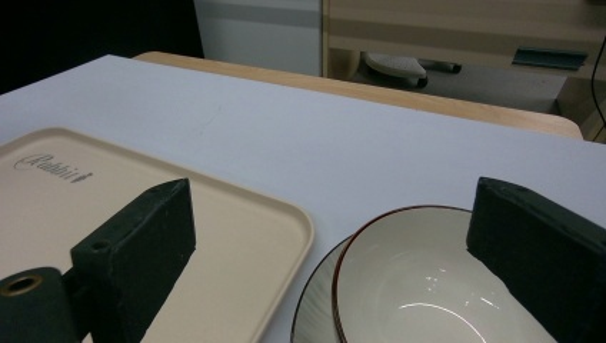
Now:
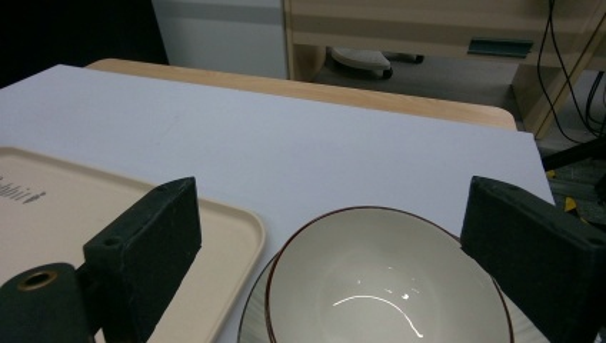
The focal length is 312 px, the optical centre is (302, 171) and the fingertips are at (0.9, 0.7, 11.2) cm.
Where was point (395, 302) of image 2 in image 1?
[461, 313]
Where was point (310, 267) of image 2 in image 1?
[373, 268]
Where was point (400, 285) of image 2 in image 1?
[468, 294]
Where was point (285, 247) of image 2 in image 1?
[352, 242]
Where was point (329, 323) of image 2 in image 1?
[389, 333]
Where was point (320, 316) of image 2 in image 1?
[380, 324]
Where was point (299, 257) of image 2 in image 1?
[362, 256]
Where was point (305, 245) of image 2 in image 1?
[369, 242]
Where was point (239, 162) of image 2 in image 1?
[282, 155]
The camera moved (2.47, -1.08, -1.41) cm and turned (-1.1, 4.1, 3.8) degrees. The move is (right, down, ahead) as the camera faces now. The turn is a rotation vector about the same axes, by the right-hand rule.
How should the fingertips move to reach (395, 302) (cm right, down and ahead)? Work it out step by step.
Same point in image 1: (461, 313)
Lens distortion: small
Corrected for the turn = (461, 313) rotated by (1.1, -4.1, -3.8) degrees = (441, 292)
Parallax in x = 441 − 395 = 46 px
Pixels from centre = 441 − 302 = 139 px
Depth = (focal length × move right − pixels from centre × move ahead) / parallax = (312 × 2.47 − 139 × (-1.41)) / 46 = (770.64 − (-195.99)) / 46 = 966.63 / 46 = 21.0 cm
Right of the camera = (x − centre x) × depth / focal length = (395 − 302) × 21.0 / 312 = 6.3 cm
Down from the camera = (y − centre y) × depth / focal length = (302 − 171) × 21.0 / 312 = 8.8 cm
From the fingertips = (right, down, depth) − fingertips = (6.3, 8.8, 21.0) − (0.9, 0.7, 11.2) = (5.4, 8.1, 9.8) cm
Would closing now pinch that exact spot? no
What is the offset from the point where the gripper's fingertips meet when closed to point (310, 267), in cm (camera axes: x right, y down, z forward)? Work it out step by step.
Same point in image 1: (373, 268)
Lens distortion: small
Corrected for the turn = (373, 268) rotated by (1.1, -4.1, -3.8) degrees = (355, 256)
Parallax in x = 355 − 310 = 45 px
Pixels from centre = 355 − 302 = 53 px
Depth = (focal length × move right − pixels from centre × move ahead) / parallax = (312 × 2.47 − 53 × (-1.41)) / 45 = (770.64 − (-74.73)) / 45 = 845.37 / 45 = 18.8 cm
Right of the camera = (x − centre x) × depth / focal length = (310 − 302) × 18.8 / 312 = 0.5 cm
Down from the camera = (y − centre y) × depth / focal length = (267 − 171) × 18.8 / 312 = 5.8 cm
From the fingertips = (right, down, depth) − fingertips = (0.5, 5.8, 18.8) − (0.9, 0.7, 11.2) = (-0.4, 5.1, 7.6) cm
Would closing now pinch that exact spot? no
